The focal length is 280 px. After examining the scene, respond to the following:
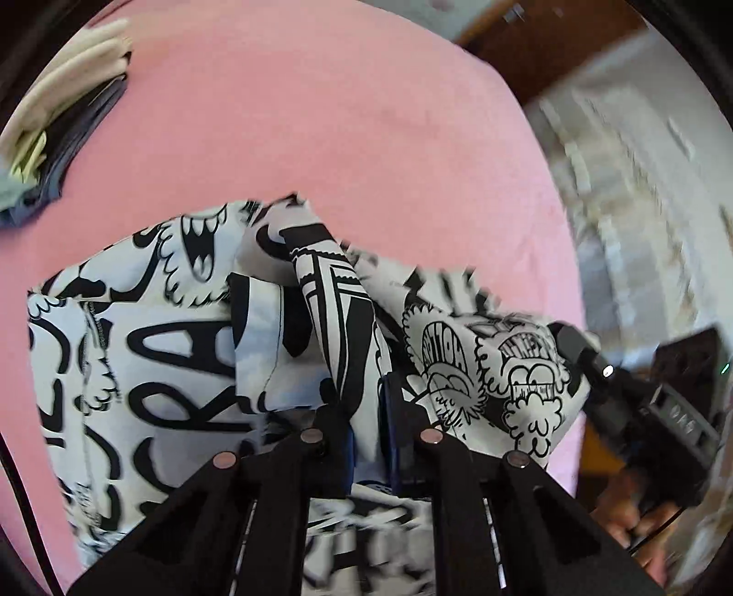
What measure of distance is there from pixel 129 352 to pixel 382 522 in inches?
11.79

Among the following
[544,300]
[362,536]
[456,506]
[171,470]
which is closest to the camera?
[456,506]

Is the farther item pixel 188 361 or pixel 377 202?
pixel 377 202

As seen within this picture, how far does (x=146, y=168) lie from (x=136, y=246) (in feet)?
0.37

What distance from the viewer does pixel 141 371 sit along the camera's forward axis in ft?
0.59

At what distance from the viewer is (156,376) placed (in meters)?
0.19

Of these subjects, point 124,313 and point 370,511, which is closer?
point 124,313

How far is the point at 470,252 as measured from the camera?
1.334 ft

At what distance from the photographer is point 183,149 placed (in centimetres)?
24.9

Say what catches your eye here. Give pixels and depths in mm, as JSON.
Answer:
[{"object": "printed garment", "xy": [174, 349], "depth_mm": 199}]

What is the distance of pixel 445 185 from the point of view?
42.6cm

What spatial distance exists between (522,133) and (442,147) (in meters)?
0.51

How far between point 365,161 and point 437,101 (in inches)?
13.60

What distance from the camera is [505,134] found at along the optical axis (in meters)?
0.61

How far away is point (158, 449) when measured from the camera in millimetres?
171

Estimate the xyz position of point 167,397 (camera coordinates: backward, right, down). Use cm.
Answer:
(-18.9, -17.0, 7.3)

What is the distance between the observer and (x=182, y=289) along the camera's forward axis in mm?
217

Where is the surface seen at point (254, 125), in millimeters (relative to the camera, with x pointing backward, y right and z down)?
(-299, -152, -247)
